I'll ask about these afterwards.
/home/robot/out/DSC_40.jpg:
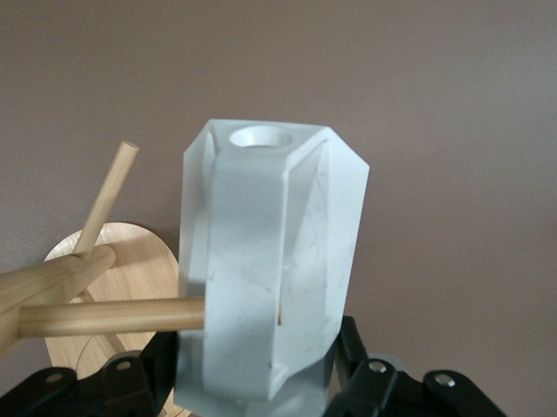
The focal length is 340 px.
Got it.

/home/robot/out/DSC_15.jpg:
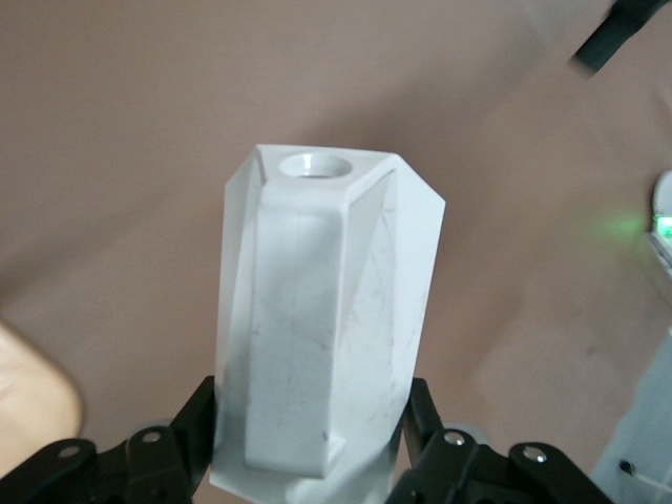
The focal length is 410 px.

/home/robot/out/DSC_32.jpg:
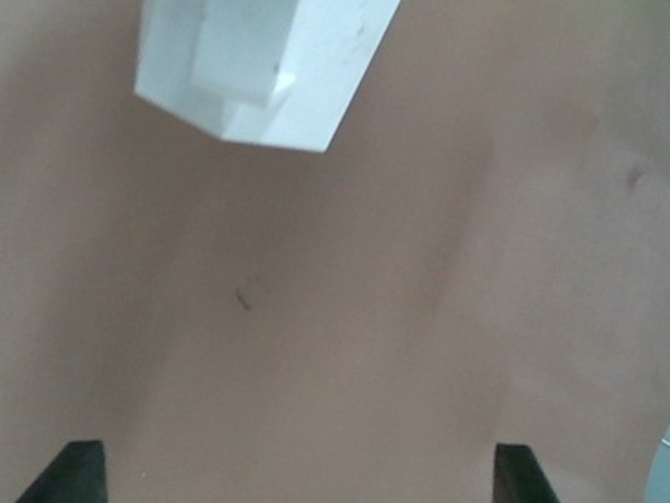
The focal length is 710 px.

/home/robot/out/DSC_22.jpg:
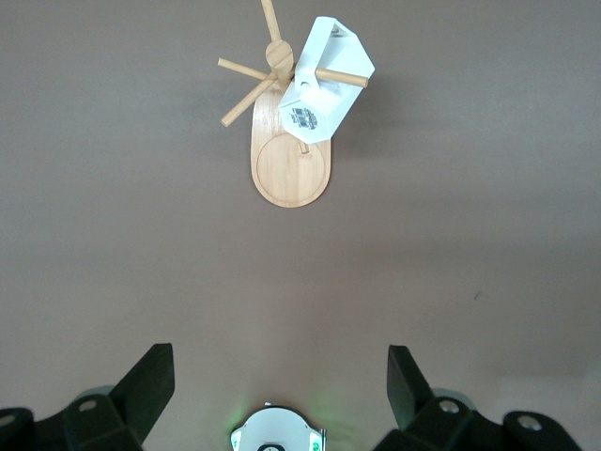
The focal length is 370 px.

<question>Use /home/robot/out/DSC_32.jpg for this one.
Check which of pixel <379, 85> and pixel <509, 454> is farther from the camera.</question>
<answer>Of pixel <379, 85> and pixel <509, 454>, the more remote from the camera is pixel <379, 85>.</answer>
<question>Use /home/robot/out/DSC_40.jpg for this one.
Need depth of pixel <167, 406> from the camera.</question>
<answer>The distance from the camera to pixel <167, 406> is 34.3 centimetres.</answer>
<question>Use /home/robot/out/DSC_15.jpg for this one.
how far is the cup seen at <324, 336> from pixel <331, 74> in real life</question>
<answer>distance from pixel <331, 74> to the cup seen at <324, 336> is roughly 51.4 centimetres</answer>
